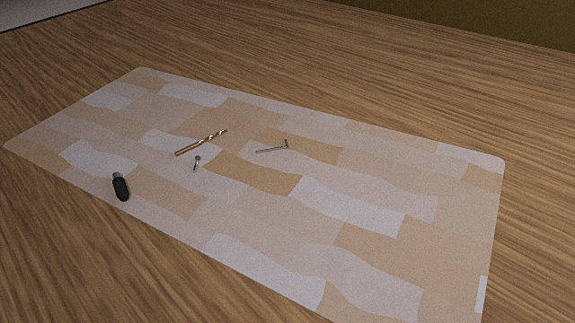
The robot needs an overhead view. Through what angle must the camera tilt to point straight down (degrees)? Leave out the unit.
48
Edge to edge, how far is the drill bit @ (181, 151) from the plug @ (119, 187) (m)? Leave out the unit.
0.065
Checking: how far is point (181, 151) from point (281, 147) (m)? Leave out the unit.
0.128
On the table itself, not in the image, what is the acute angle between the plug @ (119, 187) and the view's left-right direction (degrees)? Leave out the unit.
58
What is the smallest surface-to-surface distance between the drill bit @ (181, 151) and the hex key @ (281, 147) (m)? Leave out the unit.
0.060
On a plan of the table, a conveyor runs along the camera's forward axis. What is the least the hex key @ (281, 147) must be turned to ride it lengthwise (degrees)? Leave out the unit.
83
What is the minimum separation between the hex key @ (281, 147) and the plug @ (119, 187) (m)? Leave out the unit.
0.153
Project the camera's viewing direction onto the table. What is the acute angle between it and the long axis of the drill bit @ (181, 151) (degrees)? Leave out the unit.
56
